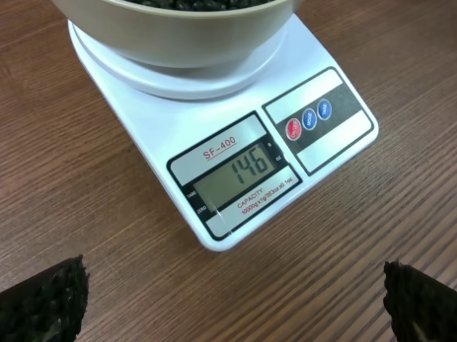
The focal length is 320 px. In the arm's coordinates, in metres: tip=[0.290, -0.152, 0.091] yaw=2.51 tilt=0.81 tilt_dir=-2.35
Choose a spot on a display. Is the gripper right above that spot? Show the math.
Display: at (239, 173)
Spot straight below the gripper: (214, 279)
Error right in the picture ≈ 0.011 m
Error up in the picture ≈ 0.061 m
Picture right, in the arm's axes = (cos(yaw), sin(yaw)) = (cos(2.51), sin(2.51)) = (-0.807, 0.590)
Picture up, in the arm's axes = (-sin(yaw), cos(yaw)) = (-0.590, -0.807)
Move = error right × picture right + error up × picture up = 0.011 × (-0.807, 0.590) + 0.061 × (-0.590, -0.807) = (-0.045, -0.043) m
Goal = tip + move = (0.290, -0.152) + (-0.045, -0.043) = (0.245, -0.195) m
Distance to move = √((-0.045)² + (-0.043)²) = 0.062 m
Lined up (within 0.02 m)? 0.062 ≥ 0.02, so no
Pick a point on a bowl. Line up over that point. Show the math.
Bowl: at (167, 37)
Spot straight below the gripper: (214, 279)
Error right in the picture ≈ -0.031 m
Error up in the picture ≈ 0.096 m
Picture right, in the arm's axes = (cos(yaw), sin(yaw)) = (cos(2.51), sin(2.51)) = (-0.807, 0.590)
Picture up, in the arm's axes = (-sin(yaw), cos(yaw)) = (-0.590, -0.807)
Move = error right × picture right + error up × picture up = -0.031 × (-0.807, 0.590) + 0.096 × (-0.590, -0.807) = (-0.032, -0.096) m
Goal = tip + move = (0.290, -0.152) + (-0.032, -0.096) = (0.258, -0.248) m
Distance to move = √((-0.032)² + (-0.096)²) = 0.101 m
Lined up to begin with (within 0.02 m)? 0.101 ≥ 0.02, so no
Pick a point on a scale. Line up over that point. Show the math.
Scale: at (246, 126)
Spot straight below the gripper: (214, 279)
Error right in the picture ≈ 0.014 m
Error up in the picture ≈ 0.092 m
Picture right, in the arm's axes = (cos(yaw), sin(yaw)) = (cos(2.51), sin(2.51)) = (-0.807, 0.590)
Picture up, in the arm's axes = (-sin(yaw), cos(yaw)) = (-0.590, -0.807)
Move = error right × picture right + error up × picture up = 0.014 × (-0.807, 0.590) + 0.092 × (-0.590, -0.807) = (-0.066, -0.066) m
Goal = tip + move = (0.290, -0.152) + (-0.066, -0.066) = (0.224, -0.218) m
Distance to move = √((-0.066)² + (-0.066)²) = 0.093 m
Lined up to begin with (within 0.02 m)? 0.093 ≥ 0.02, so no
